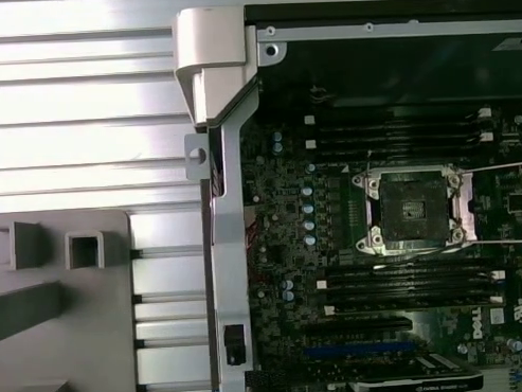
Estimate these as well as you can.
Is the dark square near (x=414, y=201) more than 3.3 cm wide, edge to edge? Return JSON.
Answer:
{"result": true}
